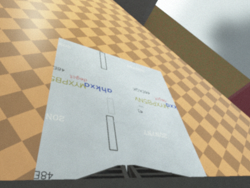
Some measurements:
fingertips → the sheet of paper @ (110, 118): 12.0 cm
